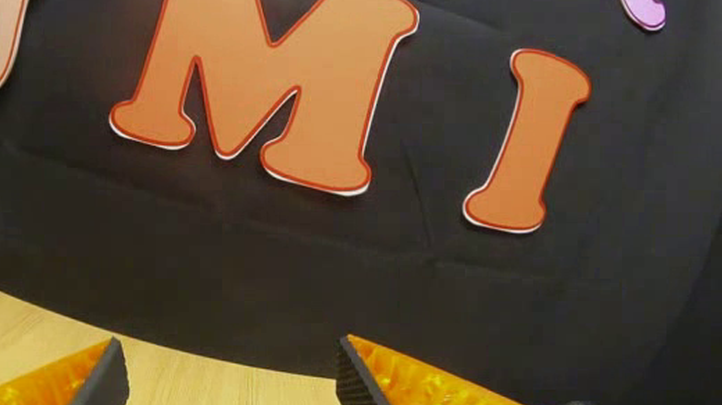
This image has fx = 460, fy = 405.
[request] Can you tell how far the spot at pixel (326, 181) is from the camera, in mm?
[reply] 600
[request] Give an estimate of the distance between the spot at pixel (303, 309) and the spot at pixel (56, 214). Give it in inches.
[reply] 16.1
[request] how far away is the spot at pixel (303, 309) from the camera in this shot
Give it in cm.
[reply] 66.6
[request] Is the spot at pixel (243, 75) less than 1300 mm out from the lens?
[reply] yes
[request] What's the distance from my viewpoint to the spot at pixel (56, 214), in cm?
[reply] 54.7
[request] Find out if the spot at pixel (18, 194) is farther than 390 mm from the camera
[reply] yes
